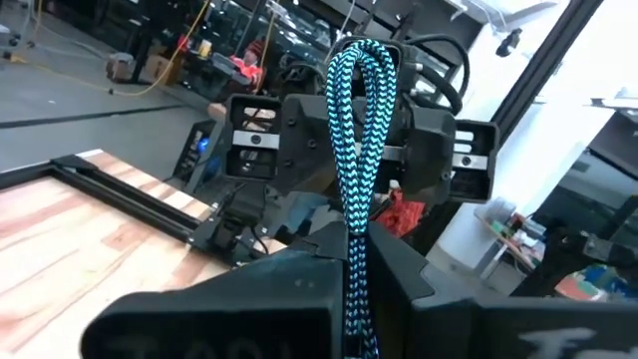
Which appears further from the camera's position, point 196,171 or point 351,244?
point 196,171

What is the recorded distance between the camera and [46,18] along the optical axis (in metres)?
4.489

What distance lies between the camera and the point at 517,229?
12.326 feet

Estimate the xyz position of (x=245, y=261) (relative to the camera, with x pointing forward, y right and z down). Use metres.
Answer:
(0.693, -0.164, 0.170)

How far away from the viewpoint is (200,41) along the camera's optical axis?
398.0 cm

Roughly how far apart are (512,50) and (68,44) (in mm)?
5921

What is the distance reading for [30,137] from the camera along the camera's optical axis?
2.242 metres

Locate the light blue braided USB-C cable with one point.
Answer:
(356, 140)

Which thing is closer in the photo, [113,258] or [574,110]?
[113,258]

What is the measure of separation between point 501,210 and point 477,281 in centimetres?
98.3

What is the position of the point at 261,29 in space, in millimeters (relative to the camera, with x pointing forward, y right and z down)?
(4297, -807, -2048)

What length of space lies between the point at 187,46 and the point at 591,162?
210.14 inches

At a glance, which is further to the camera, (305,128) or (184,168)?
(184,168)

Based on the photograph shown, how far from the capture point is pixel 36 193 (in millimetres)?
585

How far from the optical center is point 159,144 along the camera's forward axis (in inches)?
126.57

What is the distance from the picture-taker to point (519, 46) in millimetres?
3995

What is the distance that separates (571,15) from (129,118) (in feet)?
12.462

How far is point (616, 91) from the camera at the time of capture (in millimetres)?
3387
